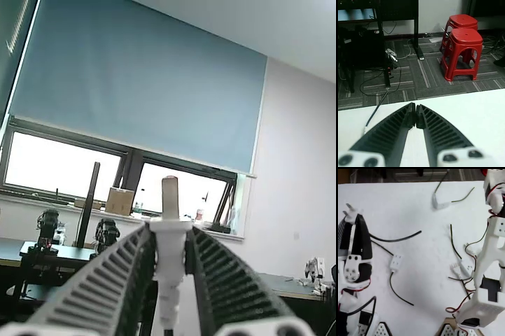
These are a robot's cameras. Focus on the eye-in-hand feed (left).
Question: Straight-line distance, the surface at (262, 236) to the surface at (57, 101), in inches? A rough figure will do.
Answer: Estimated: 74in.

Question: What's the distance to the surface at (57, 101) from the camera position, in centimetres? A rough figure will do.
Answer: Roughly 203cm.

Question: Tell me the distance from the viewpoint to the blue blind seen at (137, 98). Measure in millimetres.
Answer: It's roughly 2201mm from the lens.

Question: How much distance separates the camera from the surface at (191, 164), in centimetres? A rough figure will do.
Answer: Around 251cm.

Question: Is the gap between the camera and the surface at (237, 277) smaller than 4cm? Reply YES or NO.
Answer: NO.

